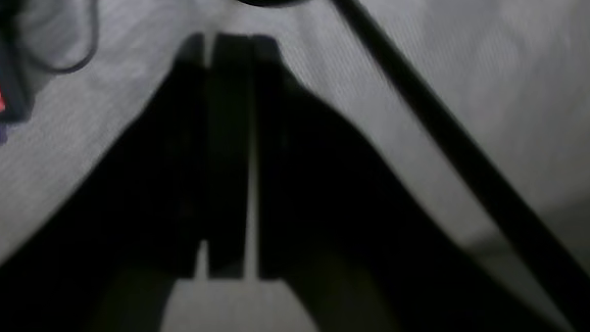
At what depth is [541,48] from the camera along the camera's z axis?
347 mm

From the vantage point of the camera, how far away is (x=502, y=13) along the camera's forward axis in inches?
12.82

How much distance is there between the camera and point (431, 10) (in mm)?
315

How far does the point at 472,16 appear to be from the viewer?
1.057 ft

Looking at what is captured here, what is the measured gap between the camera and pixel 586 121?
391mm

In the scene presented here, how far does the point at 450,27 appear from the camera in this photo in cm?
32.4
